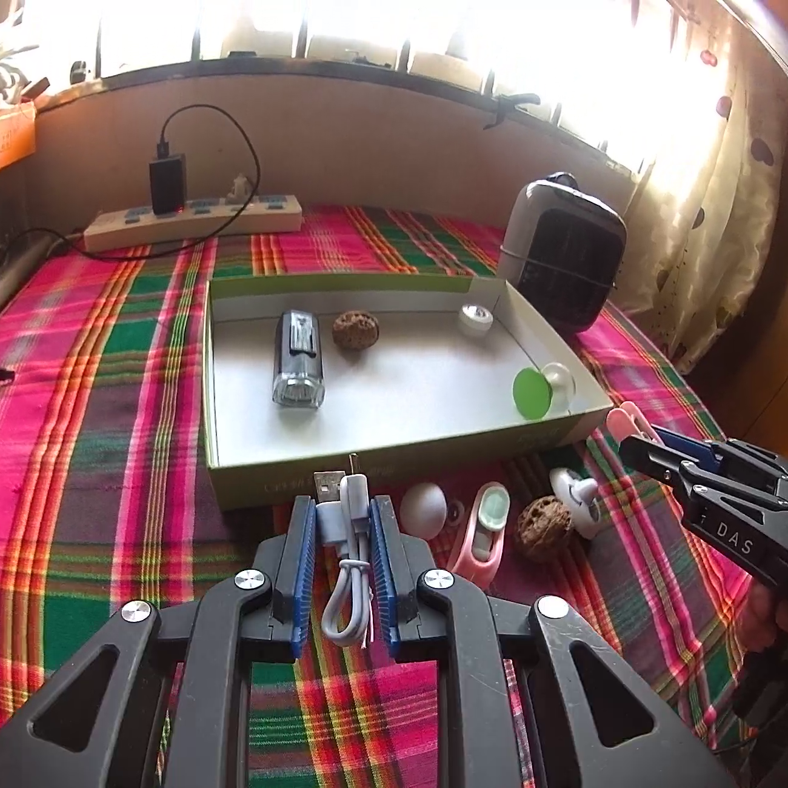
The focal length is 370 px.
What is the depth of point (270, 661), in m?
0.064
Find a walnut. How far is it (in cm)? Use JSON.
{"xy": [355, 329], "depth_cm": 22.9}
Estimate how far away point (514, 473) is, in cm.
19.6
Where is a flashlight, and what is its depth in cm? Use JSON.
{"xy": [297, 357], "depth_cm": 20.0}
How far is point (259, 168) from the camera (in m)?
0.410
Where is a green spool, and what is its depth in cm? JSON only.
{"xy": [533, 393], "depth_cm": 21.5}
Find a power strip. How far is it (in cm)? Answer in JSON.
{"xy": [196, 215], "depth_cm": 34.4}
